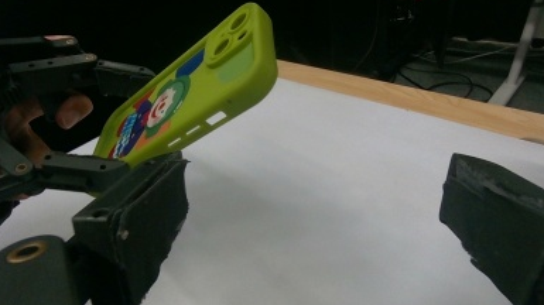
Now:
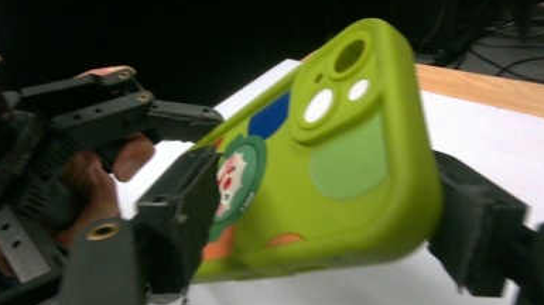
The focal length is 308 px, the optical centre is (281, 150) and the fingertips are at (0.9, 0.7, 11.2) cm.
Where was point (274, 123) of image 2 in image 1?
[195, 65]
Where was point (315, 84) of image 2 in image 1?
[220, 37]
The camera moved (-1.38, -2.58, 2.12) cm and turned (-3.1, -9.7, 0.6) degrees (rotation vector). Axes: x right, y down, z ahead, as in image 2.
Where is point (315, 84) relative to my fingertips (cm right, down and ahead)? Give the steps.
Same point in image 1: (220, 37)
Lens distortion: small
Corrected for the turn = (220, 37) rotated by (3.1, 9.7, -0.6) degrees = (271, 20)
Disparity in y = 20 - 84 = -64 px
Pixels from centre = 20 - 150 = -130 px
Depth = (focal length * move down - pixels from centre * move ahead) / disparity = (308 * (-2.58) - (-130) * 2.12) / (-64) = (-794.64 - (-275.6)) / (-64) = -519.04 / (-64) = 8.1 cm
Right of the camera = (x - centre x) * depth / focal length = (315 - 281) * 8.1 / 308 = 0.9 cm
Down from the camera = (y - centre y) * depth / focal length = (84 - 150) * 8.1 / 308 = -1.7 cm
From the fingertips = (right, down, depth) - fingertips = (0.9, -1.7, 8.1) - (0.9, 0.7, 11.2) = (0.0, -2.4, -3.1) cm
Would closing now pinch that exact spot? no
